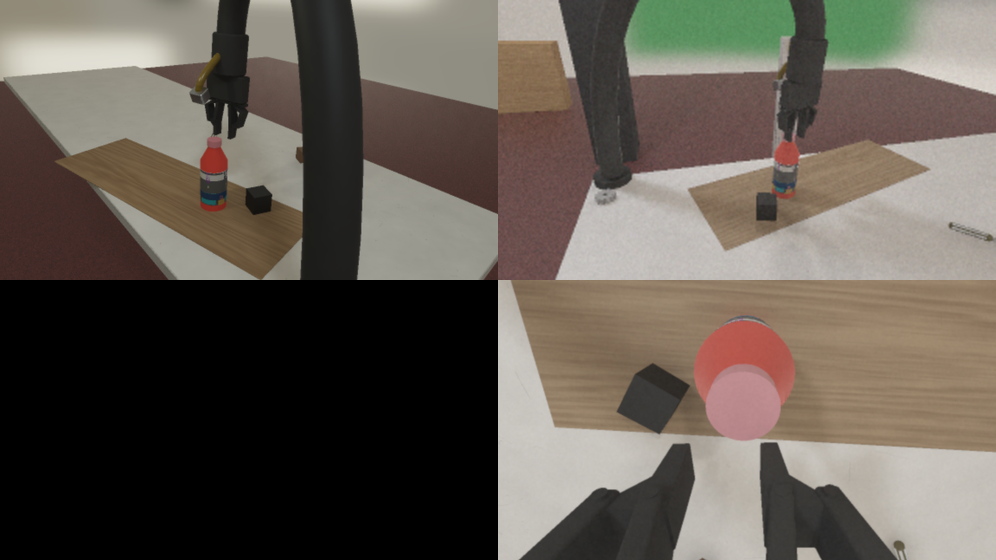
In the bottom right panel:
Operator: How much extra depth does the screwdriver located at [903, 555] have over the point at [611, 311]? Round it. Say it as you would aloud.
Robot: Thirteen centimetres.
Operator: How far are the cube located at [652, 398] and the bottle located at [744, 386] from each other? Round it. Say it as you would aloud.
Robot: Fifteen centimetres.
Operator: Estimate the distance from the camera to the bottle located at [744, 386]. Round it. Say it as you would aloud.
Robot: Nine centimetres.
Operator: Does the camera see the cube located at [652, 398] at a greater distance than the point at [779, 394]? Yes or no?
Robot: Yes.
